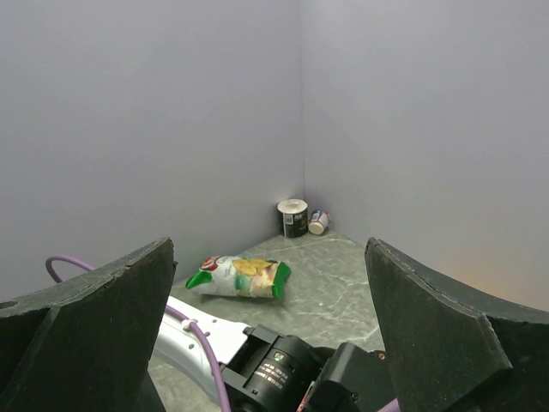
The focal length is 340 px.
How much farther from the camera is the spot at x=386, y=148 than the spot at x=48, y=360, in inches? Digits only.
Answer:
32.7
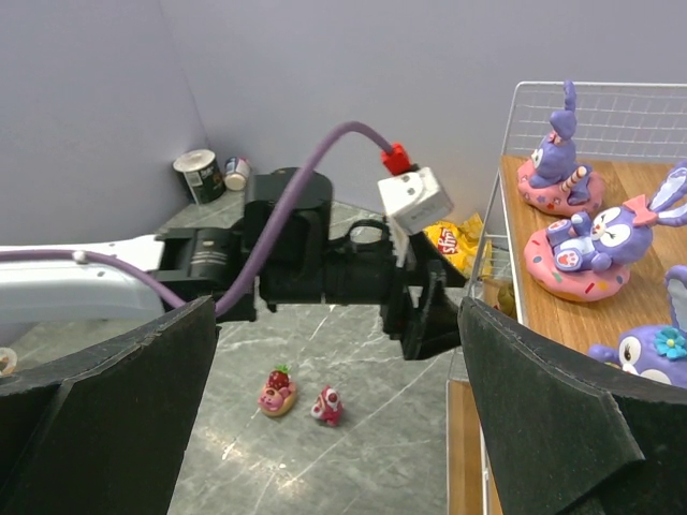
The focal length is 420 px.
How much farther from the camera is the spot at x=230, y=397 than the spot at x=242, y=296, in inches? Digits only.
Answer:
14.0
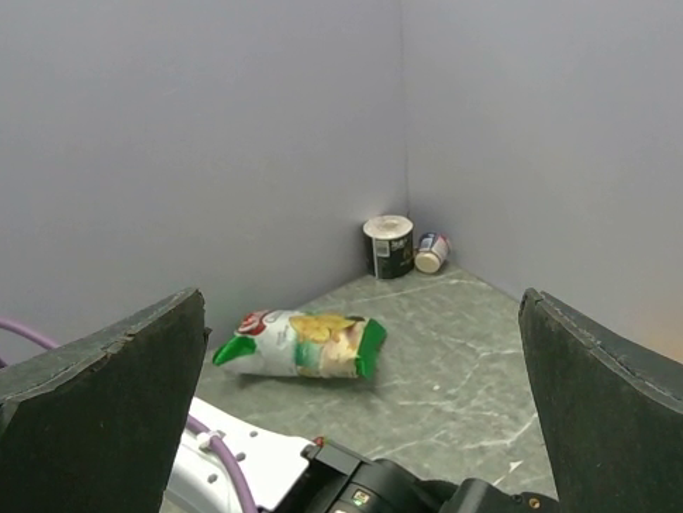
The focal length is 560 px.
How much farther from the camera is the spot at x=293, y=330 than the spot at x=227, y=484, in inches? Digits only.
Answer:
23.3
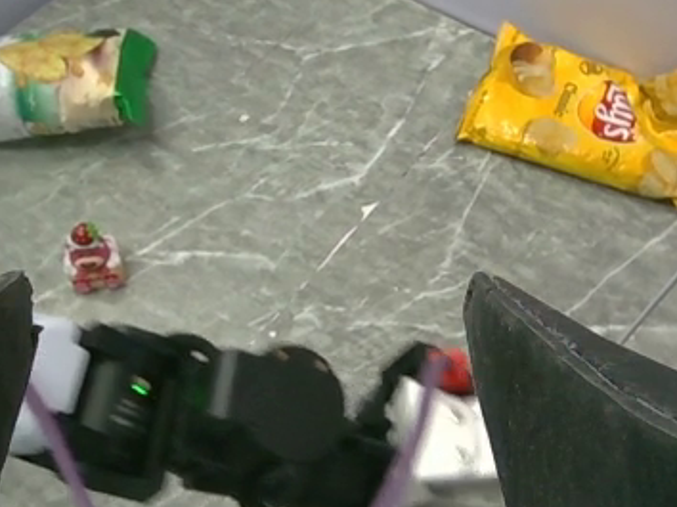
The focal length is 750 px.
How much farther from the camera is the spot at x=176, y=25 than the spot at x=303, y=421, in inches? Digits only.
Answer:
20.6
